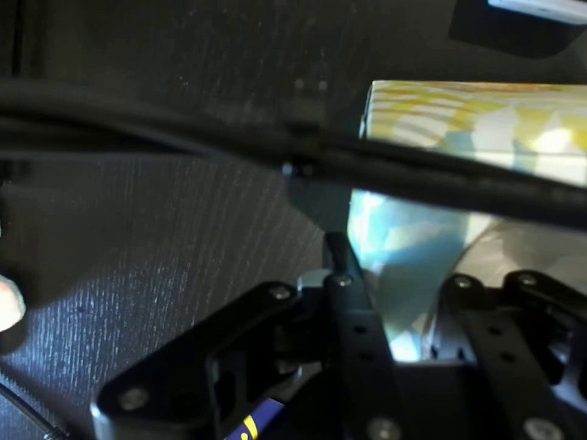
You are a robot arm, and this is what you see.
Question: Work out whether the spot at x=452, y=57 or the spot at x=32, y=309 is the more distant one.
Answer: The spot at x=32, y=309 is farther.

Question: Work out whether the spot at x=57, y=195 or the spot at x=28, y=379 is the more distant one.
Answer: The spot at x=28, y=379 is farther.

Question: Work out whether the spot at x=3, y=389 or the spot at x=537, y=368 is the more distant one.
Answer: The spot at x=3, y=389 is farther.

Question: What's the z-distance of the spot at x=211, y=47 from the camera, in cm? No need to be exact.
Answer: The depth is 25 cm.

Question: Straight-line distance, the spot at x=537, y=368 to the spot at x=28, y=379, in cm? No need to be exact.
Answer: Straight line: 39 cm.

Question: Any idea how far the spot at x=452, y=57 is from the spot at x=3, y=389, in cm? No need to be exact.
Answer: Just about 40 cm.

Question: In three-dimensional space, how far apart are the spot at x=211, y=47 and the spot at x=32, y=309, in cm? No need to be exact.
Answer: 24 cm

